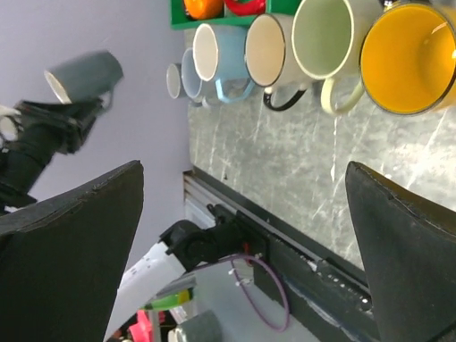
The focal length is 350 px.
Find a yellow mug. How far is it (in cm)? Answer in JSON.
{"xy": [430, 56], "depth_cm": 34.0}
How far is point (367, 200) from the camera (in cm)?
11.9
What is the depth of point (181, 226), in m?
0.648
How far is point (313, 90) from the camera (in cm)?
49.0
